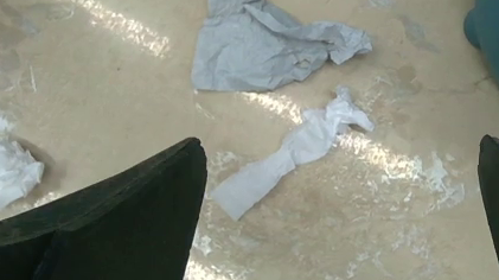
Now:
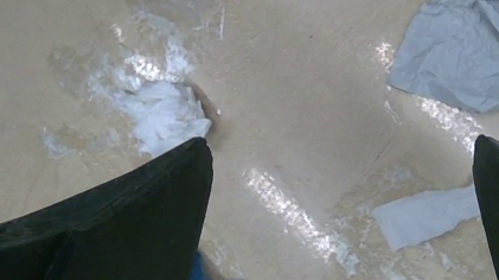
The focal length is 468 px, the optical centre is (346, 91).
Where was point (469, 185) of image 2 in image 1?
[281, 149]
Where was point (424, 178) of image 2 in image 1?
[245, 154]
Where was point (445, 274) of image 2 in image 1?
[283, 224]
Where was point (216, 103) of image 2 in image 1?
[46, 149]
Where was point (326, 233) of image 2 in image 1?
hidden
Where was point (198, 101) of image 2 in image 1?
[27, 151]
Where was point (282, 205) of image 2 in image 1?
hidden
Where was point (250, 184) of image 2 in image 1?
hidden
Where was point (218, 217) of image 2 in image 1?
hidden
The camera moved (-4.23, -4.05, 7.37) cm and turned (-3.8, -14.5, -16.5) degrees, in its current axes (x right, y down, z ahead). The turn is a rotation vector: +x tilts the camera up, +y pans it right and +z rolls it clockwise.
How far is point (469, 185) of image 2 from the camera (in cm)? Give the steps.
In image 1: (281, 149)
Lens distortion: small
Corrected for the turn = (281, 149) rotated by (3.8, 14.5, 16.5) degrees = (389, 114)
Disparity in x = 389 - 469 = -80 px
Pixels from centre = 389 - 346 = 43 px
Depth = (focal length * move right - pixels from centre * move ahead) / disparity = (468 * (-4.23) - 43 * 7.37) / (-80) = (-1979.64 - 316.91) / (-80) = -2296.55 / (-80) = 28.7 cm
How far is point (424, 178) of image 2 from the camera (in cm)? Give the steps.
In image 1: (245, 154)
Lens distortion: small
Corrected for the turn = (245, 154) rotated by (3.8, 14.5, 16.5) degrees = (355, 108)
Disparity in y = 108 - 178 = -70 px
Pixels from centre = 108 - 91 = 17 px
Depth = (focal length * move down - pixels from centre * move ahead) / disparity = (468 * (-4.05) - 17 * 7.37) / (-70) = (-1895.4 - 125.29) / (-70) = -2020.69 / (-70) = 28.9 cm
